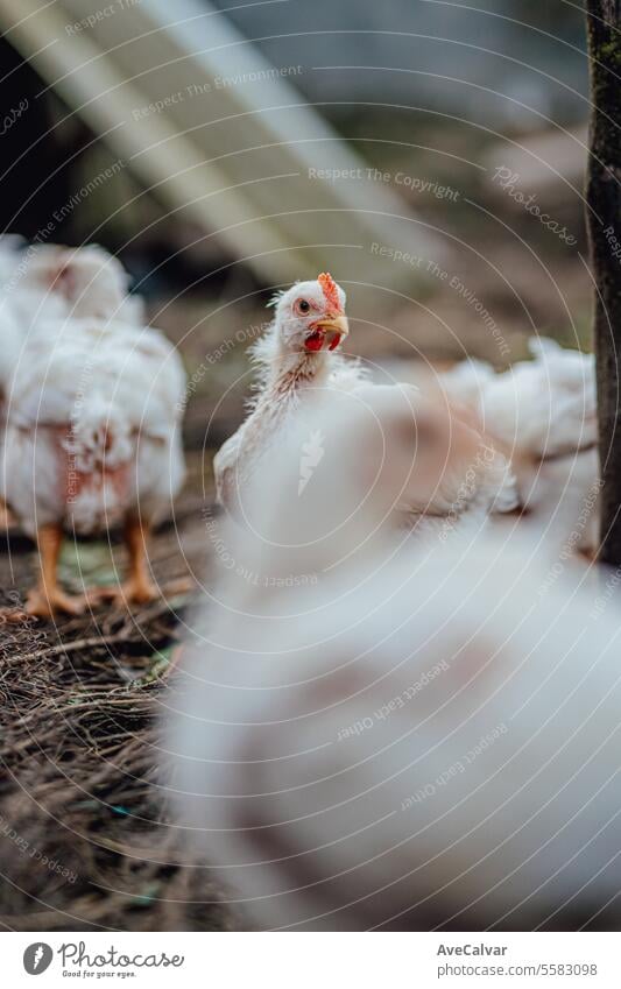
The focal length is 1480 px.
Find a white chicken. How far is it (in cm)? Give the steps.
Pixel: (320, 383)
Opposite edges: (255, 355), (512, 507)
Apparent span = √((512 − 255)² + (507 − 355)²) = 299 px
True span ≈ 22.3 cm
Distance from the camera = focal length × true span ÷ apparent span = 1480 × 22.3 ÷ 299 = 110.4 cm
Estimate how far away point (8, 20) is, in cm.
135.9
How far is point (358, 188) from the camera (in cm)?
154.2
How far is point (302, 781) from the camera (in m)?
1.010
